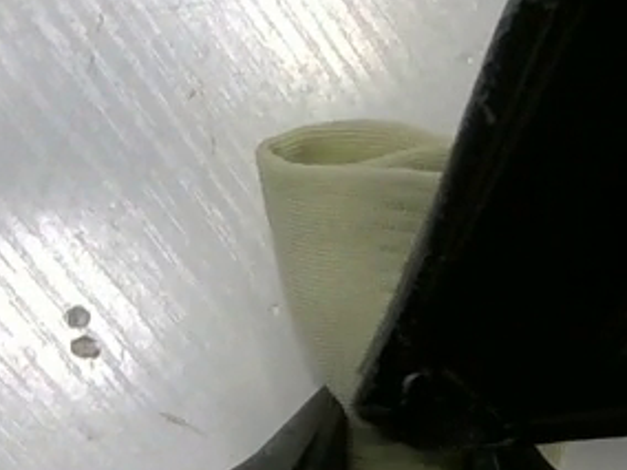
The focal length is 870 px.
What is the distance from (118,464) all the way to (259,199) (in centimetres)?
5.1

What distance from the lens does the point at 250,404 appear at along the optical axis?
5.98 inches

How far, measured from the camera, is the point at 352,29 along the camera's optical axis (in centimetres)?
15.5

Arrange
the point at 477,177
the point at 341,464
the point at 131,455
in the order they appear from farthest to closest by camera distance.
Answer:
the point at 131,455, the point at 341,464, the point at 477,177

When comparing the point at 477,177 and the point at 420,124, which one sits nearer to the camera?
the point at 477,177

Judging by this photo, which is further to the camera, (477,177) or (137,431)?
(137,431)

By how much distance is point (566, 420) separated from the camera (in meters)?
0.100

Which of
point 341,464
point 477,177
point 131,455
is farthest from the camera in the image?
point 131,455

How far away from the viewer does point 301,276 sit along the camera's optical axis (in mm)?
125

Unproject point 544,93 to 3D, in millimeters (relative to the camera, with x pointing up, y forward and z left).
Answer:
(12, 73, -20)

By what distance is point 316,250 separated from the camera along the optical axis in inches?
4.84

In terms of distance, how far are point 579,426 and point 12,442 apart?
0.098 meters

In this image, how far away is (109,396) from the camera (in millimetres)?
152

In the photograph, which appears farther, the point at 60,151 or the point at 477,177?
the point at 60,151

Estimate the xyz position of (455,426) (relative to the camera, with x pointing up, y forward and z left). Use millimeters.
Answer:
(-25, 108, -18)

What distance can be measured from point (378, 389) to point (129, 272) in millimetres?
60

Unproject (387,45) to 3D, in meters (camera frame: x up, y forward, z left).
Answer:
(0.033, 0.155, -0.013)

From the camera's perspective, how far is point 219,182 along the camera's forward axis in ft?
0.505

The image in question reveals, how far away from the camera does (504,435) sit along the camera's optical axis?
4.15 inches

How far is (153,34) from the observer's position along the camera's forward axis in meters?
0.155

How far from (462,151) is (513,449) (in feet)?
0.148
